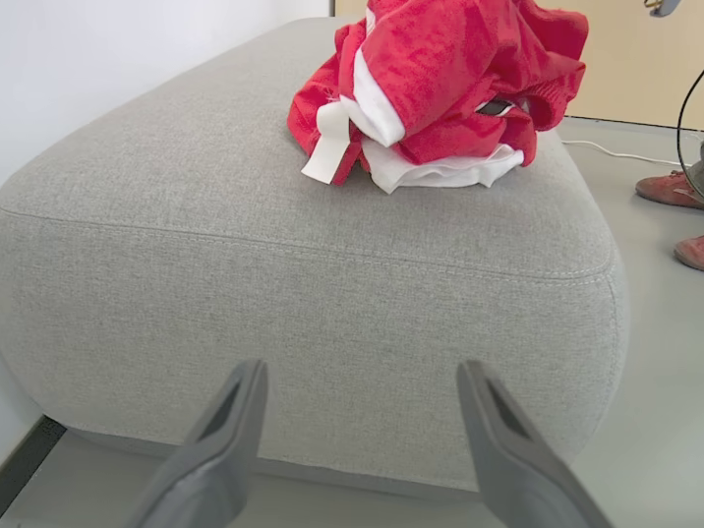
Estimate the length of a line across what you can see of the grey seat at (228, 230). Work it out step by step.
Real size ≈ 48.7 cm
Endpoints: (0, 188), (626, 304)
Size in pixels = √((626 − 0)² + (304 − 188)²) = 637 px
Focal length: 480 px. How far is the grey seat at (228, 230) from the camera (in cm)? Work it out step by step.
Depth = focal length × real size / size in pixels = 480 × 48.7 / 637 = 36.7 cm
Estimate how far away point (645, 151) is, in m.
1.444
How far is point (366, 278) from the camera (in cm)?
33.0
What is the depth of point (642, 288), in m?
0.870
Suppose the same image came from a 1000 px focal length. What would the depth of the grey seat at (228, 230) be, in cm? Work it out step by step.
Depth = focal length × real size / size in pixels = 1000 × 48.7 / 637 = 76.5 cm
